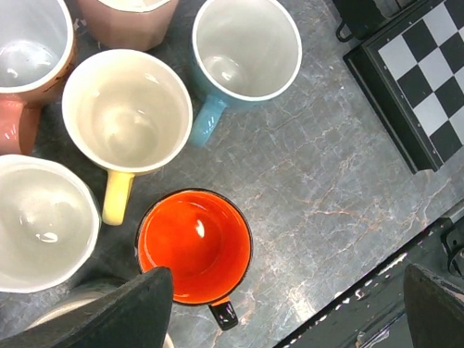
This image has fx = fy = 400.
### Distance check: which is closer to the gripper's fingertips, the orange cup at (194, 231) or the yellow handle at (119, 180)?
the yellow handle

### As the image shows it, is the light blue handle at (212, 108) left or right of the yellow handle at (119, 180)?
right

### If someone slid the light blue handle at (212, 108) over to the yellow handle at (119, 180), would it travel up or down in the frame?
down

